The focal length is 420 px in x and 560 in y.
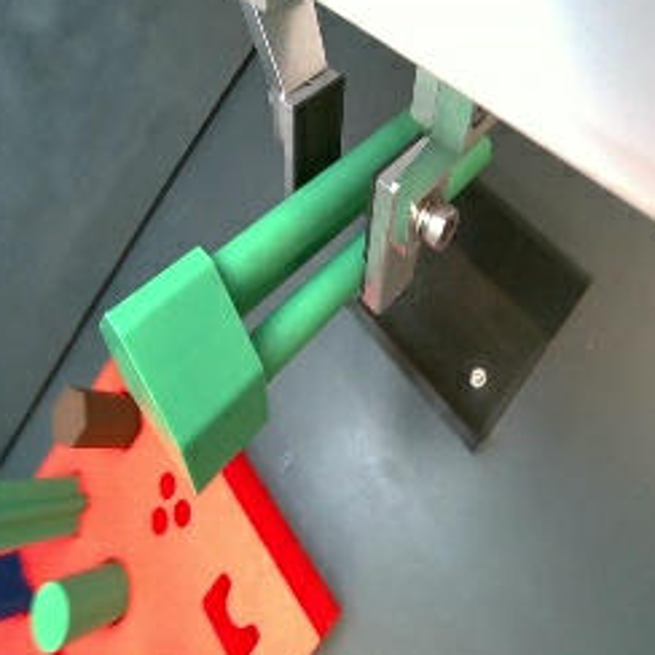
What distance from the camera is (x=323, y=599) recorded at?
0.963 ft

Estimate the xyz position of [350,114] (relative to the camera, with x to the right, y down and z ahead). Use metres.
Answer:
(0.020, -0.138, 0.361)

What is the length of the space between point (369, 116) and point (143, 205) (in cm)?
22.4

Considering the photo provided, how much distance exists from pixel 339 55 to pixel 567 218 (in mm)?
216

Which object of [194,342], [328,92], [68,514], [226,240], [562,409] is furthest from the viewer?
[226,240]

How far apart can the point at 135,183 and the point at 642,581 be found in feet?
1.489

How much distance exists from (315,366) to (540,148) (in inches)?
8.15

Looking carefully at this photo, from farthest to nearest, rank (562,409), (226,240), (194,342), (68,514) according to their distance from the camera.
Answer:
(226,240) > (68,514) > (562,409) > (194,342)

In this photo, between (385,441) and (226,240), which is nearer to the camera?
(385,441)

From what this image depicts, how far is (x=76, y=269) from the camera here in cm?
40.2

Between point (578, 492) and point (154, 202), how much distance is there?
15.72 inches

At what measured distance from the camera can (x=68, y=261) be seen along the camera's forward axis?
0.398m

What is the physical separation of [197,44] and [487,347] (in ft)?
1.052

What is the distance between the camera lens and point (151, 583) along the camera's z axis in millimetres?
299

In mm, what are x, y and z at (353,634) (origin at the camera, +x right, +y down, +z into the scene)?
(18, 165, 298)

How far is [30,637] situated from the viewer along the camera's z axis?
0.326m

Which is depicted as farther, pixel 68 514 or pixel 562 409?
pixel 68 514

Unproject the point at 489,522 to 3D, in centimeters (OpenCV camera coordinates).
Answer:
(10.9, 9.8, 28.1)

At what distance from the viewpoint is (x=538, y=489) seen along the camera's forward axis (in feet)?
0.903

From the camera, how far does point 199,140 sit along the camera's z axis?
1.343 ft

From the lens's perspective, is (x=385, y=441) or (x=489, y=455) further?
(x=385, y=441)

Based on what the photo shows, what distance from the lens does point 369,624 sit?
0.296 meters

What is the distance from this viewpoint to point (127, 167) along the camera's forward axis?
0.391 m
